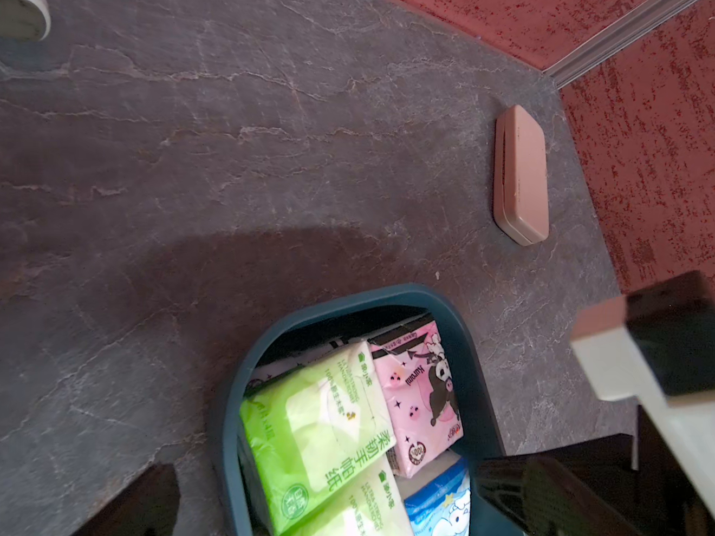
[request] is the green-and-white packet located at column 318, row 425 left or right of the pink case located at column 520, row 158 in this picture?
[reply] left
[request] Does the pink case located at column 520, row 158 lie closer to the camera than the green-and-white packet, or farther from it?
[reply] farther
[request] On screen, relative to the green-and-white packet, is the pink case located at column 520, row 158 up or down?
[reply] up
